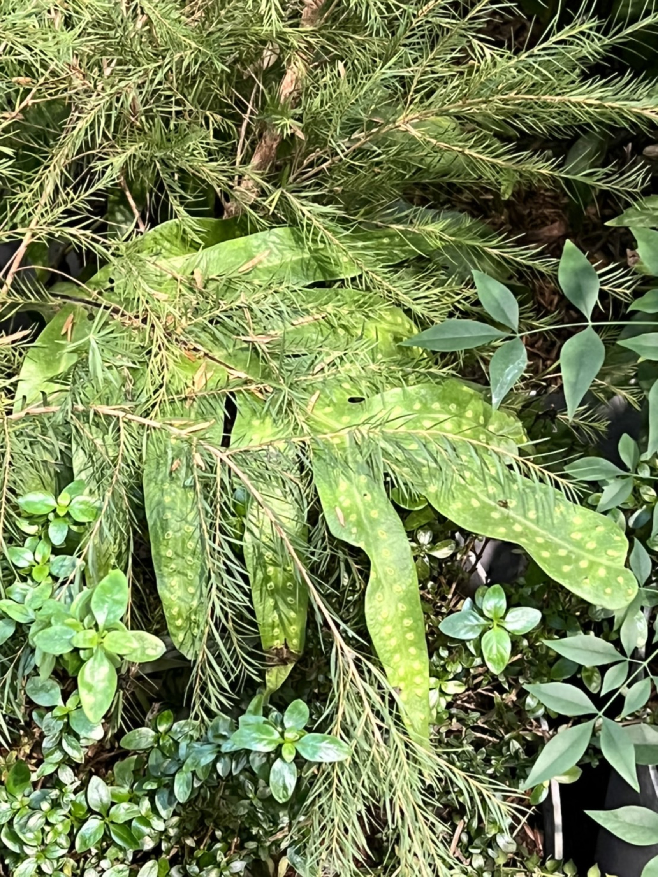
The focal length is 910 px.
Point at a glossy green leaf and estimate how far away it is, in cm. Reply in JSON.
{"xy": [387, 572], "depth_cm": 50.6}
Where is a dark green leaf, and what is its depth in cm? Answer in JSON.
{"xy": [455, 336], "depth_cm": 47.4}
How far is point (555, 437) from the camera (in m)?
0.578
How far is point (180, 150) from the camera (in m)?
0.541
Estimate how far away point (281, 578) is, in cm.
52.1
